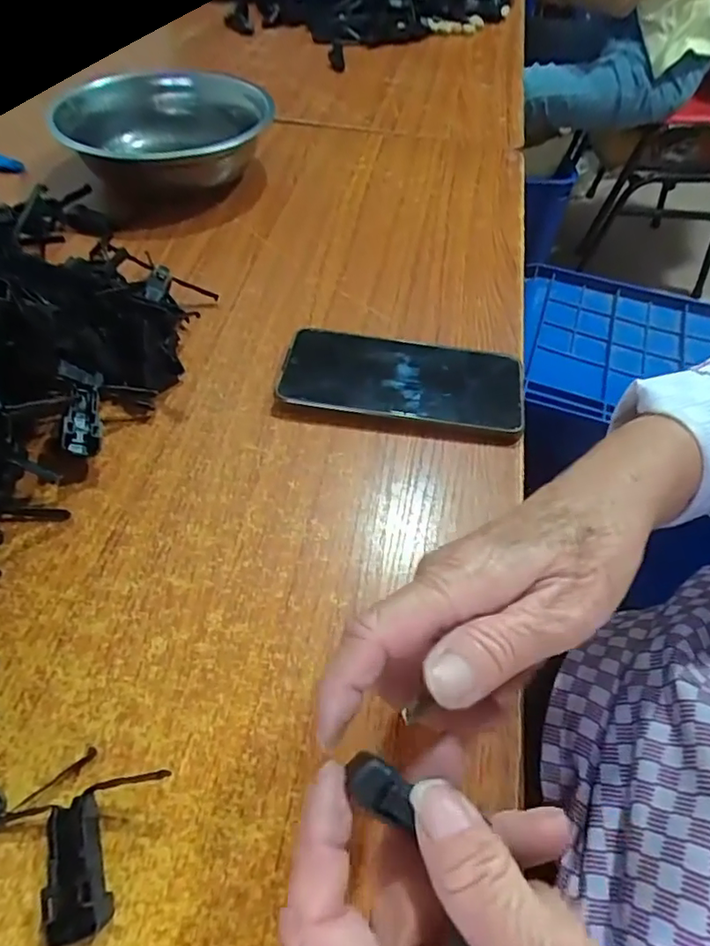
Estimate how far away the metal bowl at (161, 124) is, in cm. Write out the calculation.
Edges: (48, 125), (275, 115)
True span parallel to the image plane ≈ 23.9 cm
Span in pixels = sqrt((275 - 48)^2 + (125 - 115)^2) = 227 px
Focal length ≈ 560 px
Distance = focal length * true span / span in pixels = 560 * 23.9 / 227 = 59.0 cm
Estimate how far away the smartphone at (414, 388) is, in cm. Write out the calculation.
Edges: (281, 367), (523, 399)
True span parallel to the image plane ≈ 17.0 cm
Span in pixels = sqrt((523 - 281)^2 + (399 - 367)^2) = 244 px
Distance = focal length * true span / span in pixels = 560 * 17.0 / 244 = 39.0 cm
